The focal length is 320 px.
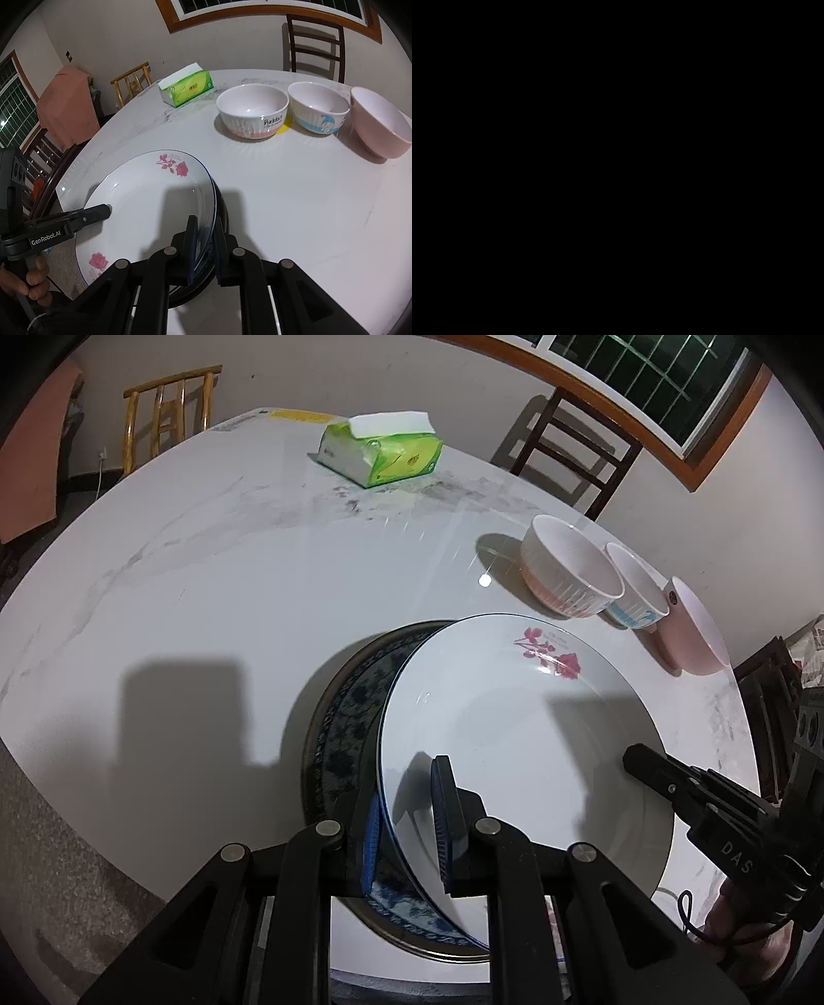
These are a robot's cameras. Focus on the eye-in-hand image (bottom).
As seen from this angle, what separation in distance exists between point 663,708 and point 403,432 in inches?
17.68

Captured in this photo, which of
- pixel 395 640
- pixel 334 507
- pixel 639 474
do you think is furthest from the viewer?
pixel 639 474

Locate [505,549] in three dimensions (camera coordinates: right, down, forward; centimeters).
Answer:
(10.6, -15.3, 32.3)

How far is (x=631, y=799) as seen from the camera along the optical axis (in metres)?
0.142

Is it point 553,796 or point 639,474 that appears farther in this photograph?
point 639,474

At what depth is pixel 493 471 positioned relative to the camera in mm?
467

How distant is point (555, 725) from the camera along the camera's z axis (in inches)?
6.46

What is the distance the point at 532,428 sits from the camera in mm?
750

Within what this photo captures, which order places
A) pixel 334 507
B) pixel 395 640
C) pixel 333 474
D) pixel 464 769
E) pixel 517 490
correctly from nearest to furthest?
pixel 464 769 < pixel 395 640 < pixel 334 507 < pixel 333 474 < pixel 517 490

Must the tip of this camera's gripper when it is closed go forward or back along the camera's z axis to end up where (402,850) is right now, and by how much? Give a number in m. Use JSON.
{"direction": "back", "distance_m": 0.036}

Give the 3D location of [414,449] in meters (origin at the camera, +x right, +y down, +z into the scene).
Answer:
(0.005, -0.282, 0.302)

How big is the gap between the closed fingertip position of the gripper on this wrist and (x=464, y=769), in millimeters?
25

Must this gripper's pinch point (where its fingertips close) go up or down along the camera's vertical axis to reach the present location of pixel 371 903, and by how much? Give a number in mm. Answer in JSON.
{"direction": "down", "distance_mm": 57}

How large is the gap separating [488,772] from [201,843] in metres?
0.151

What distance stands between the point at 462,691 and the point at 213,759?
0.451 ft

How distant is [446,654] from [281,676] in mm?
101

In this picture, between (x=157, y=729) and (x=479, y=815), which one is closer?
(x=479, y=815)

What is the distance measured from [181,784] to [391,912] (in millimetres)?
126

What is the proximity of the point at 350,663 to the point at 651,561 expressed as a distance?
1511mm

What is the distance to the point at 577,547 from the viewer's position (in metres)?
0.293

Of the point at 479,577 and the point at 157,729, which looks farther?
the point at 479,577

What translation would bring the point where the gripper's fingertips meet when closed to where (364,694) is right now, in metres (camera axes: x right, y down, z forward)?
(-0.024, -0.030, 0.032)

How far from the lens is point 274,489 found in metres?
0.272

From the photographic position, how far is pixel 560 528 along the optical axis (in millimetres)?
284

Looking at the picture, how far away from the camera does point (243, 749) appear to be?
154 mm

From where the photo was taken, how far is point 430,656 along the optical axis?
0.139 metres

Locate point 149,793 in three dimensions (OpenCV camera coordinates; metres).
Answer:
(-0.144, 0.059, 0.123)
